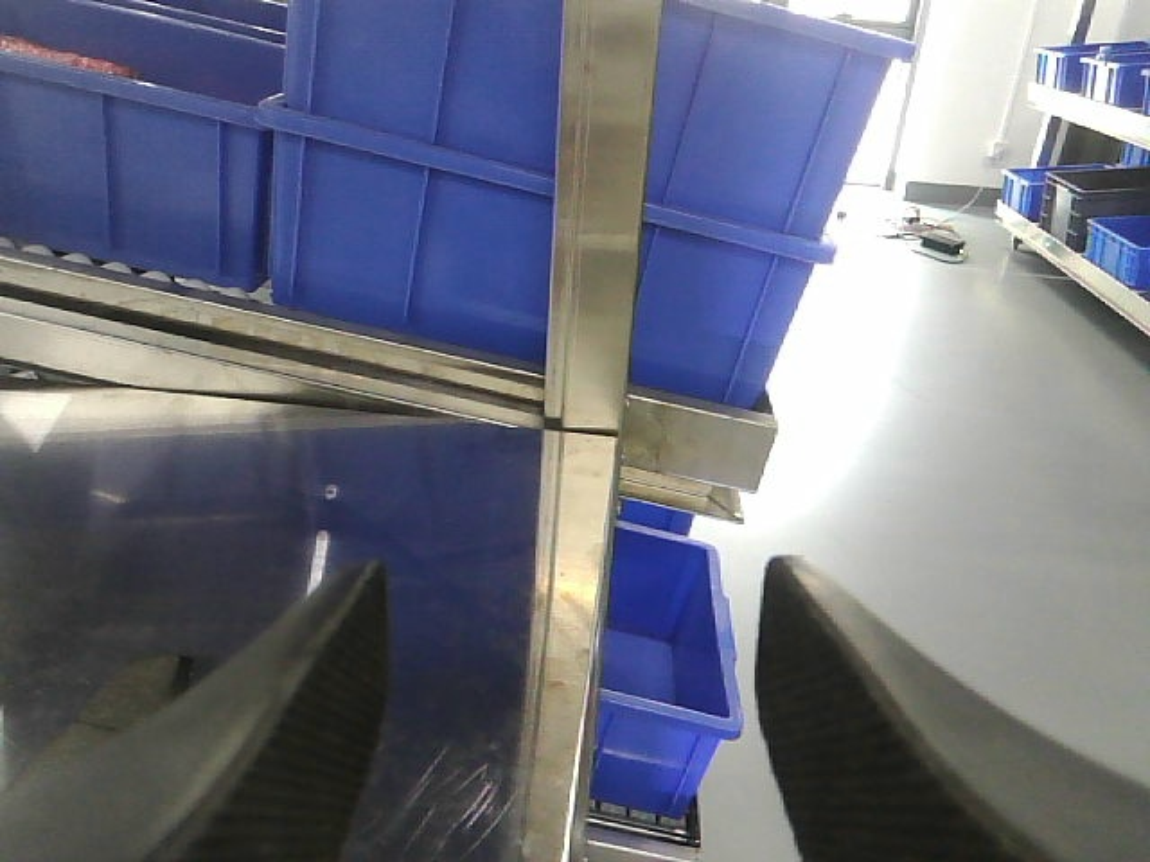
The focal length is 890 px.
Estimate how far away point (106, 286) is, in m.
0.744
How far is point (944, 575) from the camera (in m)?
2.085
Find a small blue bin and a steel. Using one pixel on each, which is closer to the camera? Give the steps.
Small blue bin: at (660, 758), depth ≈ 107.2 cm
Steel: at (608, 35), depth ≈ 59.1 cm
Depths: 59.1 < 107.2
Answer: steel
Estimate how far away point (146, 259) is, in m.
0.837
